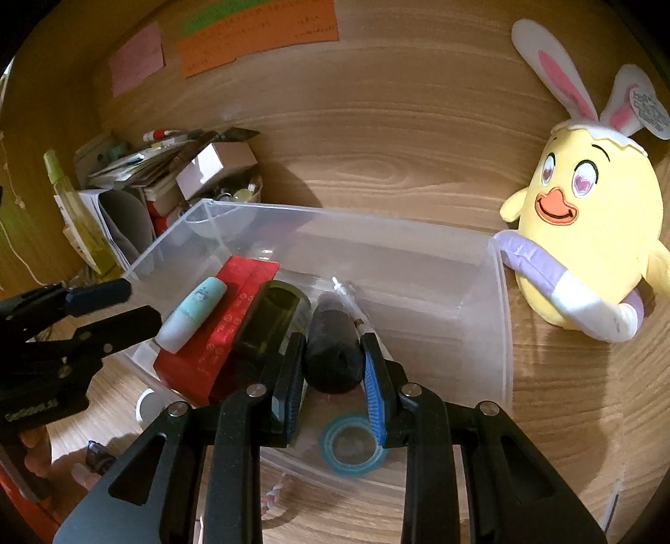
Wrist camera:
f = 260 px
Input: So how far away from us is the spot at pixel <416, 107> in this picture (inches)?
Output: 8.0
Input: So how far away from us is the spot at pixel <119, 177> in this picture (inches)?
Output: 7.6
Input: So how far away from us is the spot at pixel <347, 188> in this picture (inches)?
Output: 11.6
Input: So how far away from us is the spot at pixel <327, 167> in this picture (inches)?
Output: 11.1
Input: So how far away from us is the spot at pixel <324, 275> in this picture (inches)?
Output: 9.3
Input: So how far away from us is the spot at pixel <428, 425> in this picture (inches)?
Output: 2.4
